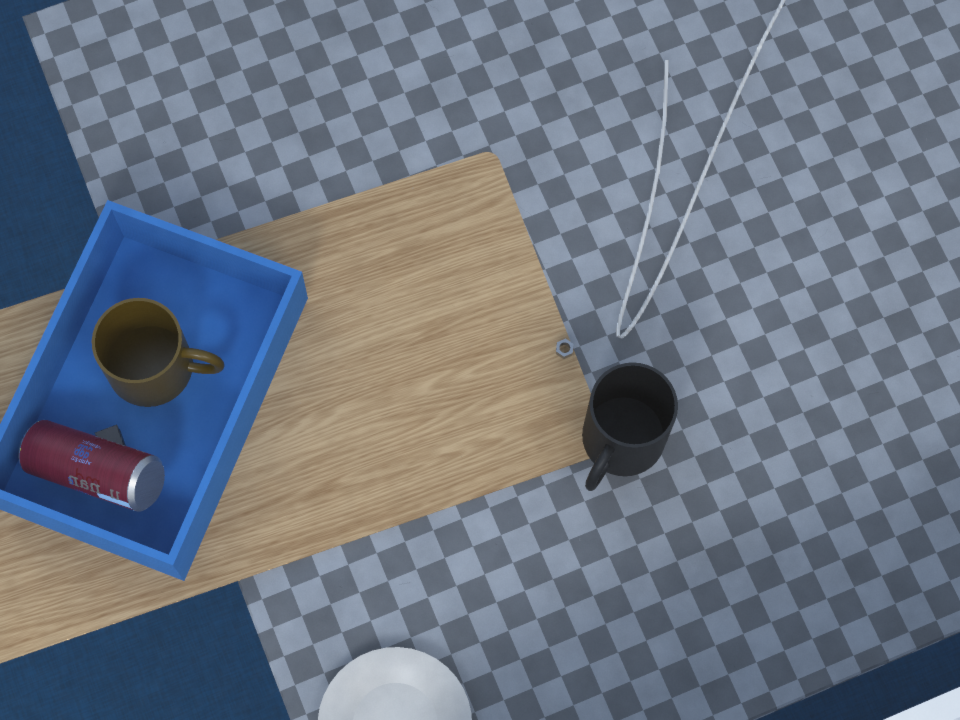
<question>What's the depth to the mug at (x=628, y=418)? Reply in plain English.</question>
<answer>The depth is 6.0 ft.</answer>
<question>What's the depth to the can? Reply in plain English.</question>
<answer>The depth is 5.7 ft.</answer>
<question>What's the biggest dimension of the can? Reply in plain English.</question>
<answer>It's about 0.5 ft long.</answer>
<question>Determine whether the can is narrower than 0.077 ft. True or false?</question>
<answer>false</answer>
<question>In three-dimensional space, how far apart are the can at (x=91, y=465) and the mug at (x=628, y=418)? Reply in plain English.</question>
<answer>~1.7 ft</answer>
